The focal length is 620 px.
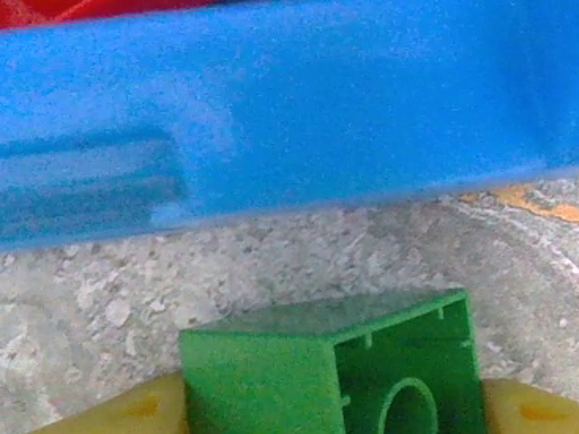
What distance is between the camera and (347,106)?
4.4 centimetres

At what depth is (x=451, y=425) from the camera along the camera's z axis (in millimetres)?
89

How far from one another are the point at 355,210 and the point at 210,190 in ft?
0.187

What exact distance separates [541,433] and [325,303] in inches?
1.39

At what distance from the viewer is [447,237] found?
0.099 m

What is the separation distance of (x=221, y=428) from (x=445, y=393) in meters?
0.032

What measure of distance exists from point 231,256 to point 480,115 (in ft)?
0.207

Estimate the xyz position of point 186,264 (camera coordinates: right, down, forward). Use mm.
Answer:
(-16, 7, 101)

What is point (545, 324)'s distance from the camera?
3.86 inches

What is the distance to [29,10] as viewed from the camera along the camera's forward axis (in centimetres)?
8.4

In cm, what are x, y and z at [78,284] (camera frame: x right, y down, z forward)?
(-3.4, 1.1, 10.2)

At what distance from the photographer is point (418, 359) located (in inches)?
3.62

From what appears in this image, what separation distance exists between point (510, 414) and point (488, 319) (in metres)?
0.021

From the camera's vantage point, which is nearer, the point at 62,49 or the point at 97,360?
the point at 62,49

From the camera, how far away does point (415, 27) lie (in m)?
0.043

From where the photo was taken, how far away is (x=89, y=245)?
0.102 metres

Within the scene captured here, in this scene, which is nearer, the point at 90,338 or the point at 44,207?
the point at 44,207

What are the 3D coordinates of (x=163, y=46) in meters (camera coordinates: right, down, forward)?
(-0.009, -0.012, 0.044)

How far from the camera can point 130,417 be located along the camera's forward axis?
83 millimetres

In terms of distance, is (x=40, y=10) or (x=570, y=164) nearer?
(x=570, y=164)

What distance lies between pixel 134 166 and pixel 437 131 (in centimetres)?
2.2
